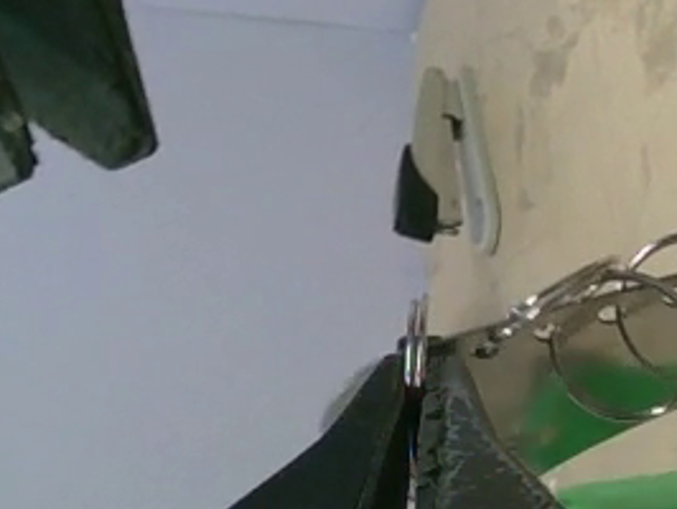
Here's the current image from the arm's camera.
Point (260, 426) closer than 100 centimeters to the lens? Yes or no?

Yes

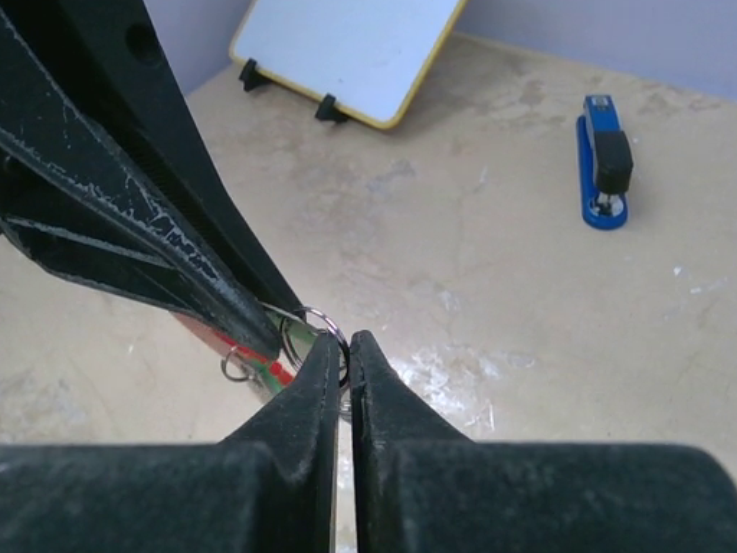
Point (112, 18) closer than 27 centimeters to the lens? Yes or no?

Yes

